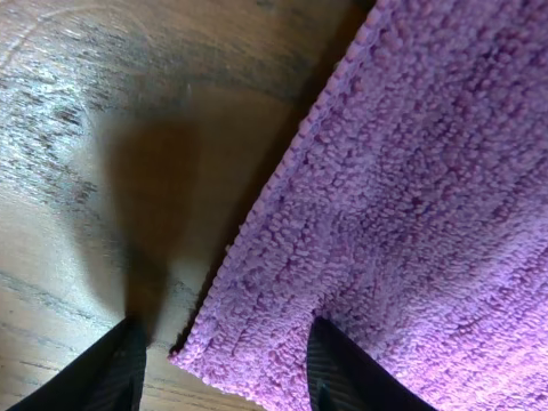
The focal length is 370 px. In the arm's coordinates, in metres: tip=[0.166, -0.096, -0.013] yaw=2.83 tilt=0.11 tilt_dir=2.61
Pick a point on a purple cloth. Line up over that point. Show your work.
Purple cloth: pixel (411, 238)
Going straight down, the gripper lands at: (219, 336)
Offset right in the picture ≈ 0.044 m
Offset up in the picture ≈ 0.028 m
Picture right, in the arm's axes = (cos(yaw), sin(yaw)) = (cos(2.83), sin(2.83)) = (-0.952, 0.307)
Picture up, in the arm's axes = (-sin(yaw), cos(yaw)) = (-0.307, -0.952)
Move = offset right × picture right + offset up × picture up = 0.044 × (-0.952, 0.307) + 0.028 × (-0.307, -0.952) = (-0.050, -0.013) m
New position = tip + move = (0.166, -0.096) + (-0.050, -0.013) = (0.116, -0.109) m
Distance to move = √((-0.050)² + (-0.013)²) = 0.052 m
Lined up to begin with (within 0.02 m)? 0.052 ≥ 0.02, so no
